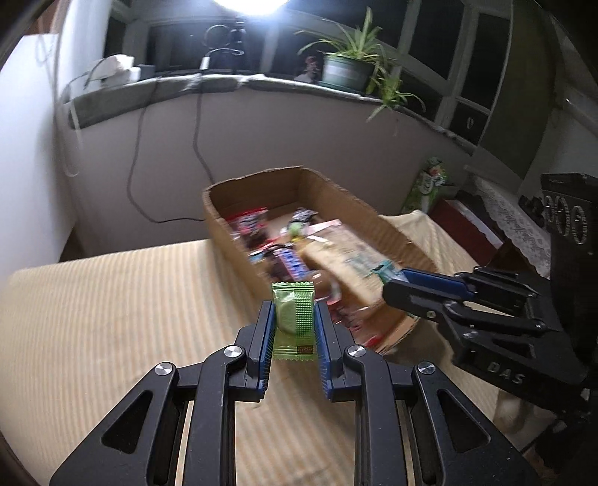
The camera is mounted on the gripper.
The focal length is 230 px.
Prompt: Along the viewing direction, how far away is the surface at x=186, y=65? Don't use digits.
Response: Fifteen inches

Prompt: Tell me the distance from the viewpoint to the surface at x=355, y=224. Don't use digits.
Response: Twelve inches

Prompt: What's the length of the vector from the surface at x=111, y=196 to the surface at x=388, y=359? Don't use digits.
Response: Twenty-five inches

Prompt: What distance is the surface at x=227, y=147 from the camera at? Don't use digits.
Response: Nineteen inches

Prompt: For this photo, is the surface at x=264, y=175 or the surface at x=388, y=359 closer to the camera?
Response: The surface at x=388, y=359

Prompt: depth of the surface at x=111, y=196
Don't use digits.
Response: Seventeen inches

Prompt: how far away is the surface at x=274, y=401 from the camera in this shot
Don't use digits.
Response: Six inches

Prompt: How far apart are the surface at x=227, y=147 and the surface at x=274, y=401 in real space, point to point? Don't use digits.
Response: Twenty inches

